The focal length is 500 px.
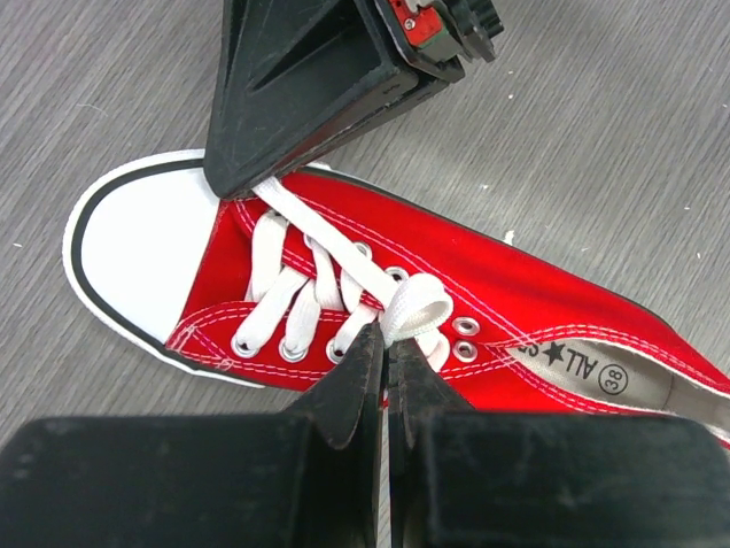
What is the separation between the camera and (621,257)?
0.752 ft

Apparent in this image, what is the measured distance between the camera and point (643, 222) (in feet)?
0.76

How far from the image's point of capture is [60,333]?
0.21m

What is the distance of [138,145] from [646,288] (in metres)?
0.24

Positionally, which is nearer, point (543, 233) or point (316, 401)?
point (316, 401)

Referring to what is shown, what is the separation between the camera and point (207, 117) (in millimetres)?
219

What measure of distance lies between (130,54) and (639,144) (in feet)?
0.78

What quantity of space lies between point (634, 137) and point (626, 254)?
57mm

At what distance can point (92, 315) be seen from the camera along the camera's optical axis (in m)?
0.21

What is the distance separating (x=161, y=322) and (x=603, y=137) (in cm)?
21.0

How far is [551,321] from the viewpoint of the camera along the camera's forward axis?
16.5 centimetres

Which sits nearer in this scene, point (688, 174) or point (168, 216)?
point (168, 216)

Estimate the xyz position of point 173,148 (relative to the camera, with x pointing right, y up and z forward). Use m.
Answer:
(-0.082, 0.054, 0.217)

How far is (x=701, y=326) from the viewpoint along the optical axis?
23.1 cm

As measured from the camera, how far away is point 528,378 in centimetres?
17.3

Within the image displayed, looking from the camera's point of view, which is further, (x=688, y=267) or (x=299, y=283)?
(x=688, y=267)

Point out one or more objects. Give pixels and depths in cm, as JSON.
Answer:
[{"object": "white toe cap", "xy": [137, 246], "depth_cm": 17.3}]

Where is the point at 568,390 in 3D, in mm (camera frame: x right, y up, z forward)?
(78, -44, 184)
